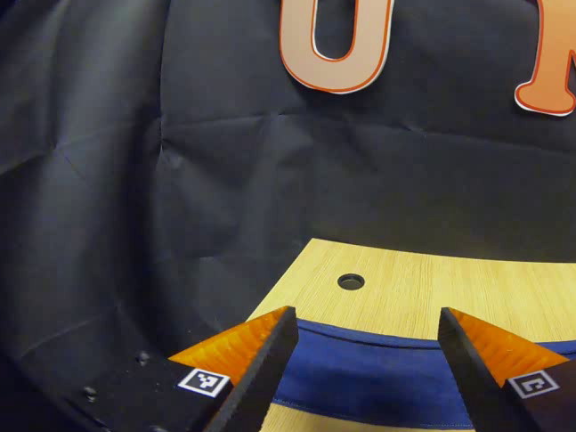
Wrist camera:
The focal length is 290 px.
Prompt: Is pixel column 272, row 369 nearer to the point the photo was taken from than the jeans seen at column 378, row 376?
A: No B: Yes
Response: B

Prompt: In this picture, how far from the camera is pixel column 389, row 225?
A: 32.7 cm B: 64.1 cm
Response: B

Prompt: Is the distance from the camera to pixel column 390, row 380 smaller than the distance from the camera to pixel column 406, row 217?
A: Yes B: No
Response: A

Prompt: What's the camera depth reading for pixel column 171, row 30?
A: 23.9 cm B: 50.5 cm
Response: B

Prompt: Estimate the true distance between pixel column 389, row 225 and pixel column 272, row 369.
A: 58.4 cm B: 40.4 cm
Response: A

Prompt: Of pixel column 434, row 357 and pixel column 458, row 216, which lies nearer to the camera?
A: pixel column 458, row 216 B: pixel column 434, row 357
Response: B

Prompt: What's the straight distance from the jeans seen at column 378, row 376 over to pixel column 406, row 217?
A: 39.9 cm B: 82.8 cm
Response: A

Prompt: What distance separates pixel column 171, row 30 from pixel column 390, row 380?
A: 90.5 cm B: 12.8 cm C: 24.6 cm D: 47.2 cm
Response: A

